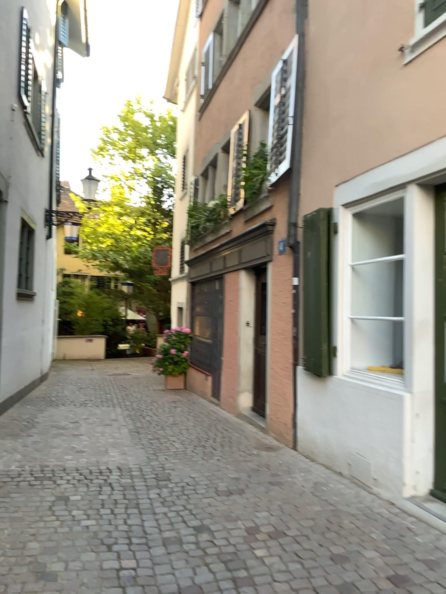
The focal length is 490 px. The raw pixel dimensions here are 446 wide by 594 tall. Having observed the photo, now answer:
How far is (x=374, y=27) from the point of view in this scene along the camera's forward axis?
399 centimetres

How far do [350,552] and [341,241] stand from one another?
2.53m

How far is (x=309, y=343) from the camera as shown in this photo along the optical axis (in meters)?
4.72

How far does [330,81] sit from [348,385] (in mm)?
2777

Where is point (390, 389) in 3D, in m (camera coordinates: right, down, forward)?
(1.25, 0.74, 3.66)

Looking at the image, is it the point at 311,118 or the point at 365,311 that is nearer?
the point at 365,311

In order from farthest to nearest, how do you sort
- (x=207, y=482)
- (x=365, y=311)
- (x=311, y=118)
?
(x=311, y=118)
(x=365, y=311)
(x=207, y=482)

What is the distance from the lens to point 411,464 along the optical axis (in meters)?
3.48

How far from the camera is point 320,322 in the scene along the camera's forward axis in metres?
4.58

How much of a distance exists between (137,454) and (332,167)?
3.25m

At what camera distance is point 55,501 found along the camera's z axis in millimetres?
3488

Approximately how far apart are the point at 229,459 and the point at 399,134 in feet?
10.3

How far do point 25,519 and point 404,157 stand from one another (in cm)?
355

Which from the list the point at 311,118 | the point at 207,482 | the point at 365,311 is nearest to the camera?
the point at 207,482

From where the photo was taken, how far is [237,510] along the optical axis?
11.1ft

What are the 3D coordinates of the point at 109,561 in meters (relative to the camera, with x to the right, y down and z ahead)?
(-0.61, 1.46, 2.65)

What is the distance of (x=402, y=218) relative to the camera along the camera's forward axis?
4.20 m

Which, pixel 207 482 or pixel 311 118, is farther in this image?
pixel 311 118

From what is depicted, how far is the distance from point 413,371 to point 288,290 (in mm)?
1760

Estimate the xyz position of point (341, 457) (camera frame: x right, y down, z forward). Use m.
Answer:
(1.00, 1.40, 4.14)

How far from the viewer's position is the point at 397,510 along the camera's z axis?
335cm

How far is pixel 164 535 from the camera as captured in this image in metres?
2.98
